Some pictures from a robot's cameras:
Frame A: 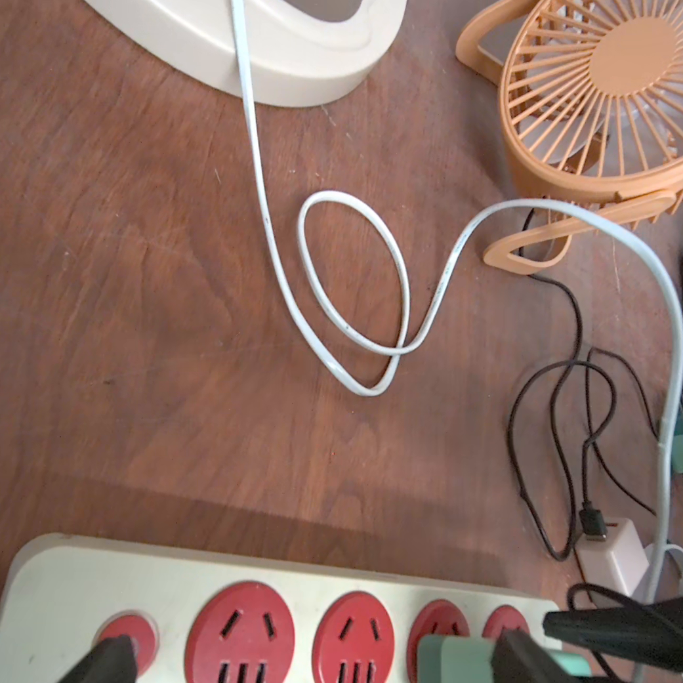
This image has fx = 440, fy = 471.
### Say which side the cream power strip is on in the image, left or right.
left

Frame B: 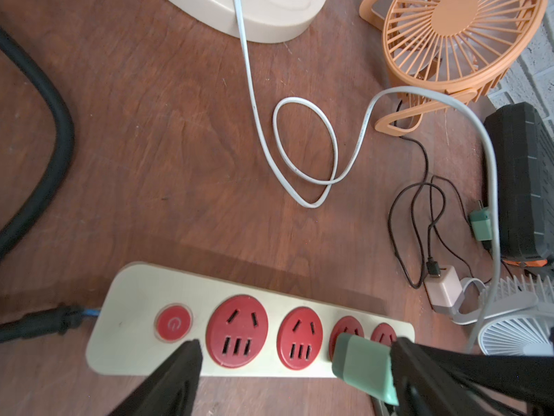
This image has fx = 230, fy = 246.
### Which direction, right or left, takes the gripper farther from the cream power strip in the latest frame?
right

